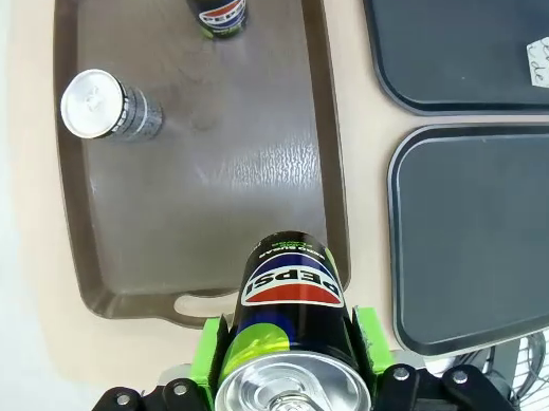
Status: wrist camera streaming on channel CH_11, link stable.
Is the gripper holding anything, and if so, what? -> A Pepsi can
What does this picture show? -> A robot gripper with green-tipped fingers is over a light-coloured table with drink cans, a brown tray and two dark trays.
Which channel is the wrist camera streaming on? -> CH_11
between the can @ (291, 329) and pixel (174, 151) which is further from camera -> pixel (174, 151)
Q: distance between pixel (81, 298) and the can @ (291, 329)? -> 34.2 cm
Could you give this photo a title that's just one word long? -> Cans
